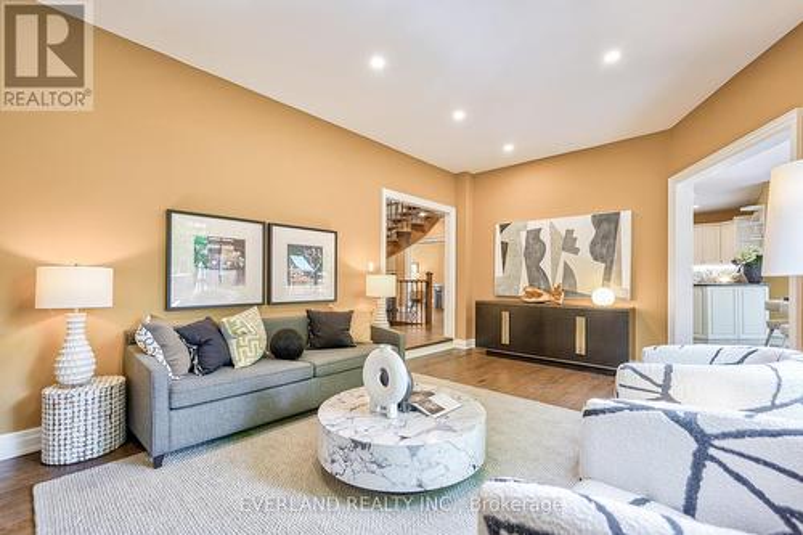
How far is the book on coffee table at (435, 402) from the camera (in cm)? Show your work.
Edges: (409, 400), (460, 406)
Physical size ≈ 32.8 cm
Apparent size = √((460 − 409)² + (406 − 400)²) = 51 px
Focal length ≈ 360 px
Depth = focal length × physical size ÷ apparent size = 360 × 32.8 ÷ 51 = 231.5 cm
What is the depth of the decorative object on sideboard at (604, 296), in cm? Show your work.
Edges: (590, 296), (615, 296)
Physical size ≈ 32.9 cm
Apparent size = 615 − 590 = 25 px
Depth = focal length × physical size ÷ apparent size = 360 × 32.9 ÷ 25 = 473.8 cm
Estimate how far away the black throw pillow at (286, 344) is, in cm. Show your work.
Edges: (268, 344), (304, 345)
Physical size ≈ 30.8 cm
Apparent size = √((304 − 268)² + (345 − 344)²) = 36 px
Depth = focal length × physical size ÷ apparent size = 360 × 30.8 ÷ 36 = 308.0 cm
